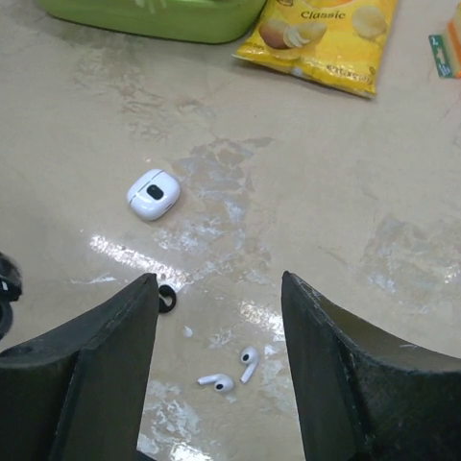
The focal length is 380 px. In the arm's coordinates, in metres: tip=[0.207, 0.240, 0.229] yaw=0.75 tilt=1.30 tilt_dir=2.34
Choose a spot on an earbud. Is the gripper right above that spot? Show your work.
Earbud: at (249, 357)
Where the gripper would land: (240, 353)
Offset right in the picture ~ 0.009 m
Offset up in the picture ~ -0.005 m
Picture right, in the arm's axes = (cos(yaw), sin(yaw)) = (cos(0.75), sin(0.75)) = (0.732, 0.682)
Picture up, in the arm's axes = (-sin(yaw), cos(yaw)) = (-0.682, 0.732)
Move = offset right * picture right + offset up * picture up = 0.009 * (0.732, 0.682) + (-0.005) * (-0.682, 0.732) = (0.010, 0.002) m
Target = tip + move = (0.207, 0.240) + (0.010, 0.002) = (0.217, 0.242) m
Length of the move = sqrt(0.010**2 + 0.002**2) = 0.010 m
Lined up (within 0.02 m)? 0.010 < 0.02, so yes
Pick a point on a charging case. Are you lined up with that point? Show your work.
Charging case: at (153, 194)
Where the gripper would land: (240, 353)
Offset right in the picture ~ -0.084 m
Offset up in the picture ~ 0.152 m
Picture right, in the arm's axes = (cos(yaw), sin(yaw)) = (cos(0.75), sin(0.75)) = (0.732, 0.682)
Picture up, in the arm's axes = (-sin(yaw), cos(yaw)) = (-0.682, 0.732)
Move = offset right * picture right + offset up * picture up = -0.084 * (0.732, 0.682) + 0.152 * (-0.682, 0.732) = (-0.165, 0.054) m
Target = tip + move = (0.207, 0.240) + (-0.165, 0.054) = (0.042, 0.294) m
Length of the move = sqrt((-0.165)**2 + 0.054**2) = 0.174 m
Lined up (within 0.02 m)? 0.174 >= 0.02, so no
